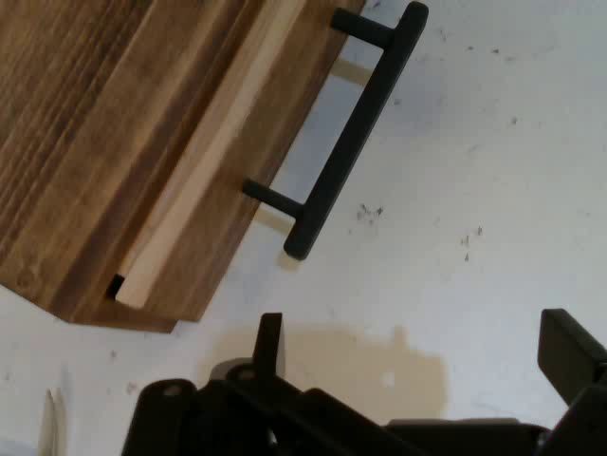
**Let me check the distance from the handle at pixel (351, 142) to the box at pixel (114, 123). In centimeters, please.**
Roughly 13.7 cm.

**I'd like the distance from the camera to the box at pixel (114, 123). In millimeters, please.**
Roughly 301 mm.

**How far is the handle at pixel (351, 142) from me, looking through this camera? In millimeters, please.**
Roughly 350 mm.

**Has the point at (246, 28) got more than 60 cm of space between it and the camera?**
No.

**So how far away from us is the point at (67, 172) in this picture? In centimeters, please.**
Roughly 30.1 cm.

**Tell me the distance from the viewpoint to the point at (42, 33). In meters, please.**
Roughly 0.319 m.

